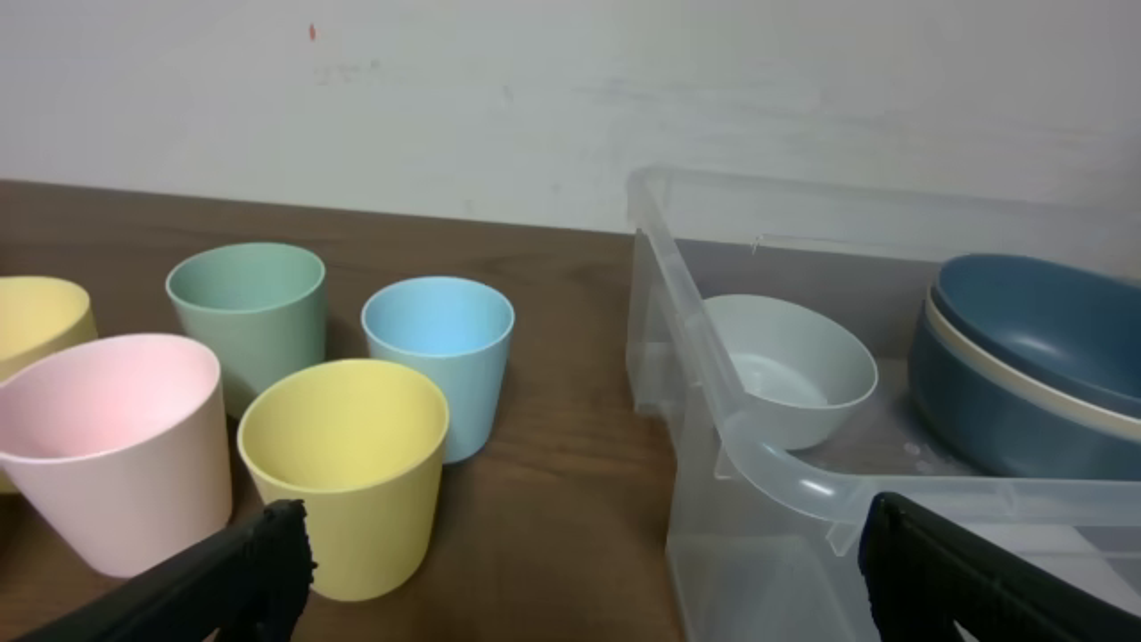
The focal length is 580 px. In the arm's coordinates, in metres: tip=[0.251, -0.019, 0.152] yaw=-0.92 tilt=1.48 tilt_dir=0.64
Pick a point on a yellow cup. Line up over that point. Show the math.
Yellow cup: pixel (343, 430)
Going straight down, the gripper lands: below the picture
Error right in the picture ≈ -0.092 m
Error up in the picture ≈ 0.138 m
Picture right, in the arm's axes = (cos(yaw), sin(yaw)) = (cos(-0.92), sin(-0.92)) = (0.606, -0.796)
Picture up, in the arm's axes = (-sin(yaw), cos(yaw)) = (0.796, 0.606)
Move = error right * picture right + error up * picture up = -0.092 * (0.606, -0.796) + 0.138 * (0.796, 0.606) = (0.054, 0.157) m
New position = tip + move = (0.251, -0.019) + (0.054, 0.157) = (0.305, 0.138) m
Distance to move = sqrt(0.054^2 + 0.157^2) = 0.166 m
Lined up to begin with (within 0.02 m)? 0.166 >= 0.02, so no
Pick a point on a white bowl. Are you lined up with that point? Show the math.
White bowl: pixel (803, 359)
Going straight down, the gripper lands: below the picture
Error right in the picture ≈ 0.170 m
Error up in the picture ≈ 0.251 m
Picture right, in the arm's axes = (cos(yaw), sin(yaw)) = (cos(-0.92), sin(-0.92)) = (0.606, -0.796)
Picture up, in the arm's axes = (-sin(yaw), cos(yaw)) = (0.796, 0.606)
Move = error right * picture right + error up * picture up = 0.170 * (0.606, -0.796) + 0.251 * (0.796, 0.606) = (0.303, 0.017) m
New position = tip + move = (0.251, -0.019) + (0.303, 0.017) = (0.554, -0.002) m
Distance to move = sqrt(0.303^2 + 0.017^2) = 0.303 m
Lined up (within 0.02 m)? 0.303 >= 0.02, so no
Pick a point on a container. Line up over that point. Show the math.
Container: pixel (829, 248)
Going straight down, the gripper lands: below the picture
Error right in the picture ≈ 0.188 m
Error up in the picture ≈ 0.306 m
Picture right, in the arm's axes = (cos(yaw), sin(yaw)) = (cos(-0.92), sin(-0.92)) = (0.606, -0.796)
Picture up, in the arm's axes = (-sin(yaw), cos(yaw)) = (0.796, 0.606)
Move = error right * picture right + error up * picture up = 0.188 * (0.606, -0.796) + 0.306 * (0.796, 0.606) = (0.358, 0.036) m
New position = tip + move = (0.251, -0.019) + (0.358, 0.036) = (0.609, 0.017) m
Distance to move = sqrt(0.358^2 + 0.036^2) = 0.360 m
Lined up to begin with (within 0.02 m)? 0.360 >= 0.02, so no
